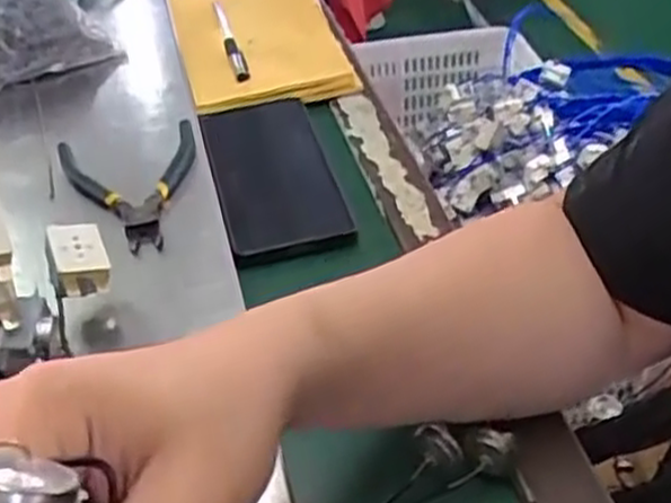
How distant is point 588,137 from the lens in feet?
3.87

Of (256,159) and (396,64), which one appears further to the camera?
(396,64)

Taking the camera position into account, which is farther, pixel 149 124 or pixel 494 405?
pixel 149 124

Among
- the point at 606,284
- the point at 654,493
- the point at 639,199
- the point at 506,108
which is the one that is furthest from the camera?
the point at 506,108

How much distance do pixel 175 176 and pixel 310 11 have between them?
0.33m

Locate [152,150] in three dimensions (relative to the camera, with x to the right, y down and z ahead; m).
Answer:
(-0.166, -0.092, 0.778)

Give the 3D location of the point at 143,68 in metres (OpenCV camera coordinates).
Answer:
(-0.155, -0.149, 0.693)

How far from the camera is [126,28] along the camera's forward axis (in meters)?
0.73

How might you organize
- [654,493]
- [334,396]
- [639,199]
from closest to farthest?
[334,396], [639,199], [654,493]

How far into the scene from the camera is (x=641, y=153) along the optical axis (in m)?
0.38

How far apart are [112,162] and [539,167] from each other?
590 mm

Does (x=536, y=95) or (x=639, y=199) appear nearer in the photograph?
(x=639, y=199)

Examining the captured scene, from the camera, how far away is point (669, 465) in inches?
42.31

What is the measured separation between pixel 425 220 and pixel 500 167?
0.63m

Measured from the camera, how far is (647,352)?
415 millimetres

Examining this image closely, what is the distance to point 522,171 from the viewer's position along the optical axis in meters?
1.12

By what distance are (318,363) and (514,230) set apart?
0.498 ft

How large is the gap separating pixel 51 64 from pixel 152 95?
8.4 cm

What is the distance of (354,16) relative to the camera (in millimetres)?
1986

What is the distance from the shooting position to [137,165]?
787mm

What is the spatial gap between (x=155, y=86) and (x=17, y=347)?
0.35 meters

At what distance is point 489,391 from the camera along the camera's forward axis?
37.6cm

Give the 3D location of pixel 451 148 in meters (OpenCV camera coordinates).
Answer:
(0.165, -0.147, 1.209)
